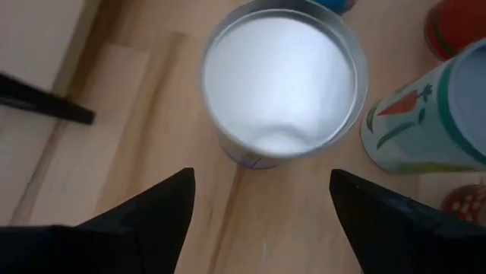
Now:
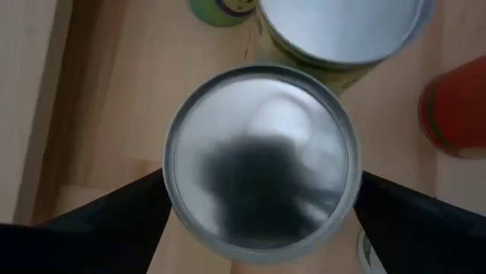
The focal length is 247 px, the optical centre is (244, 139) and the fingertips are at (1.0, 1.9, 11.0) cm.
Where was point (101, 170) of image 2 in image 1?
[142, 35]
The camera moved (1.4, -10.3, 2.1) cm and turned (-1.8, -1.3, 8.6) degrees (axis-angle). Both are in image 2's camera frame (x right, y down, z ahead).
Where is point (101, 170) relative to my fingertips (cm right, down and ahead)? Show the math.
In image 1: (142, 35)
Lens distortion: small
Without the rotation = (142, 35) rotated by (1.8, 1.3, -8.6) degrees = (132, 43)
Parallax in y = 43 - 170 = -127 px
Pixels from centre = 43 - 139 = -96 px
Depth = (focal length · move down - pixels from centre · move ahead) / parallax = (247 · (-10.3) - (-96) · 2.1) / (-127) = (-2544.1 - (-201.6)) / (-127) = -2342.5 / (-127) = 18.4 cm
Right of the camera = (x - centre x) · depth / focal length = (101 - 244) · 18.4 / 247 = -10.7 cm
Down from the camera = (y - centre y) · depth / focal length = (170 - 139) · 18.4 / 247 = 2.3 cm
Offset = (right, down, depth) - fingertips = (-10.7, 2.3, 18.4) - (1.0, 1.9, 11.0) = (-11.7, 0.4, 7.4) cm
Between the fingers? no
